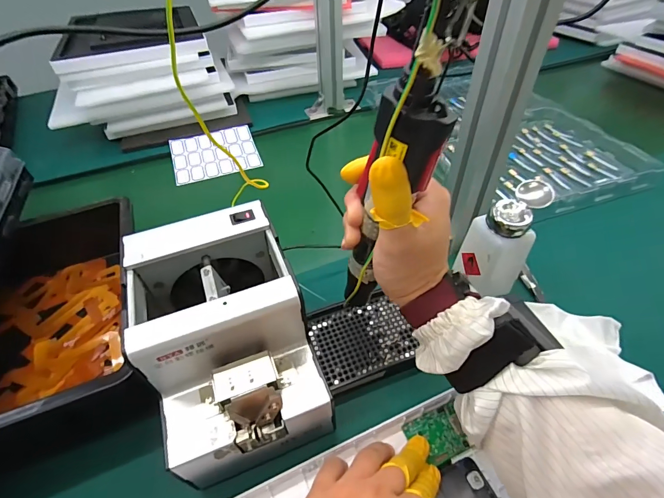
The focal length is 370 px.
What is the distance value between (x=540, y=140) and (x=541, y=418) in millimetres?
611

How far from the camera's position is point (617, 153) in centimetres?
62.5

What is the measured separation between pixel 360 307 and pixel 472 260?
0.14 meters

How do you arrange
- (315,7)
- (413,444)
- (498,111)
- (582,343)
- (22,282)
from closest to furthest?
(413,444) < (498,111) < (582,343) < (22,282) < (315,7)

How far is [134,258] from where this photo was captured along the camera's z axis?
30.3 centimetres

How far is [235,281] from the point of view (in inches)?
13.95

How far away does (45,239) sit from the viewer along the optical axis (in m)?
0.52

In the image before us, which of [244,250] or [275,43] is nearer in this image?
[244,250]

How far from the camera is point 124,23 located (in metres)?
0.85

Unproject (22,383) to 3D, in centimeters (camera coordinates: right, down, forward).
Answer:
(-32.4, 14.0, 38.5)

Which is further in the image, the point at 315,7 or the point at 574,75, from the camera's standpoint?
the point at 574,75

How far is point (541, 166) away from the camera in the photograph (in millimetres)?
616

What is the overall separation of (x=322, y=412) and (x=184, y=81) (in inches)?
24.98

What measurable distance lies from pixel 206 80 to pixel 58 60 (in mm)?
241

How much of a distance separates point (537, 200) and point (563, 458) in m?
0.23

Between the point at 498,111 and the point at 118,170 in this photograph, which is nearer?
the point at 498,111

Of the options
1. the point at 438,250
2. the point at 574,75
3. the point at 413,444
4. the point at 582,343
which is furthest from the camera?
the point at 574,75

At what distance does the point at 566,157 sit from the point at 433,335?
554mm

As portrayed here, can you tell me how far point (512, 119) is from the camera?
0.36 m

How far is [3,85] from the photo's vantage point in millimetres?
973

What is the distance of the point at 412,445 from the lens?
1.019 feet

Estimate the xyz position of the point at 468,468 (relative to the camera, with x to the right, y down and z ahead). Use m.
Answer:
(0.116, 0.186, 0.313)

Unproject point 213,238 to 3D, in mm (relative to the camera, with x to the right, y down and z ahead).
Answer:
(-102, -9, 318)
